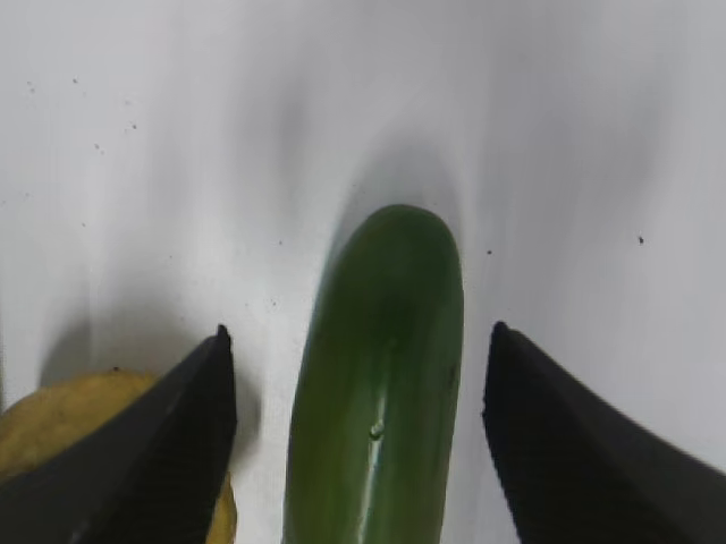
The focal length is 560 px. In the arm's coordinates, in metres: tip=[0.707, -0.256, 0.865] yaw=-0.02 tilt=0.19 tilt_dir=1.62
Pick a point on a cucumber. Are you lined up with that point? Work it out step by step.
Cucumber: at (379, 384)
Spot straight below the gripper: (359, 337)
Offset right in the image ≈ 0.005 m
Offset up in the image ≈ -0.011 m
Image right, in the arm's axes = (cos(yaw), sin(yaw)) = (cos(-0.02), sin(-0.02)) = (1.000, -0.020)
Image up, in the arm's axes = (-sin(yaw), cos(yaw)) = (0.020, 1.000)
Move = offset right × image right + offset up × image up = 0.005 × (1.000, -0.020) + (-0.011) × (0.020, 1.000) = (0.005, -0.011) m
Target = tip + move = (0.707, -0.256) + (0.005, -0.011) = (0.712, -0.267) m
Distance to move = √(0.005² + (-0.011)²) = 0.012 m
Lined up (within 0.02 m)? 0.012 < 0.02, so yes
